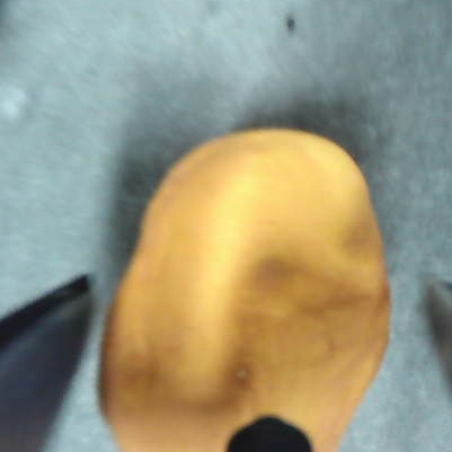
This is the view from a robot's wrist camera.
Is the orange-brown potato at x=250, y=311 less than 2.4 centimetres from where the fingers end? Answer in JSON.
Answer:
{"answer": false}
